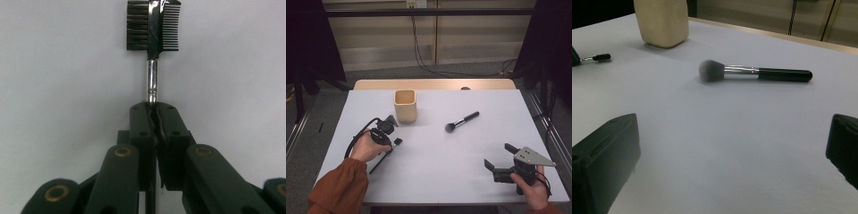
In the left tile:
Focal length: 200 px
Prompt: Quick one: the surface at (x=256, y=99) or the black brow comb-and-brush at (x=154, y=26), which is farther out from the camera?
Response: the surface at (x=256, y=99)

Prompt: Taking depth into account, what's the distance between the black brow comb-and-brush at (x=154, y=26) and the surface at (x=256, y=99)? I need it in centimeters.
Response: 7.4 centimeters

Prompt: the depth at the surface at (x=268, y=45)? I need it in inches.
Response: 4.4 inches

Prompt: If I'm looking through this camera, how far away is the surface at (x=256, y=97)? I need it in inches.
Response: 4.6 inches

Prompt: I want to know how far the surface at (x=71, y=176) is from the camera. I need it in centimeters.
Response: 10.9 centimeters

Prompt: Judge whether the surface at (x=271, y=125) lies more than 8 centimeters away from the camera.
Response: yes

